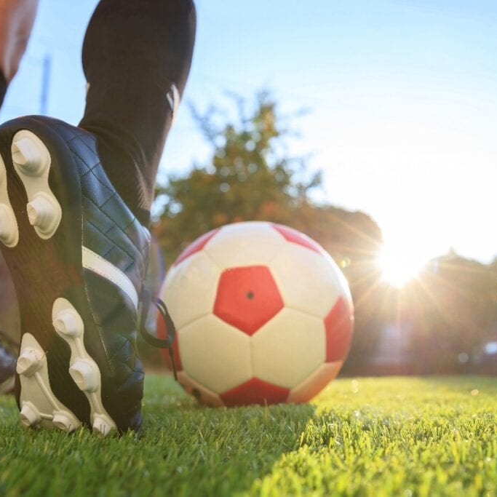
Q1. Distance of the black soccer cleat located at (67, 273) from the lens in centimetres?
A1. 52.1

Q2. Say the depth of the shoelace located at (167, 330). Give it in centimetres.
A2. 59.3

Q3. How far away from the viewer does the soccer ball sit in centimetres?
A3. 84.0

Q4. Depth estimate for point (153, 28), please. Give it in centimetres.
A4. 63.3

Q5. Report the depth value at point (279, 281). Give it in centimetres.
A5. 86.3

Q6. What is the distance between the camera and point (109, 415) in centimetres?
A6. 53.7

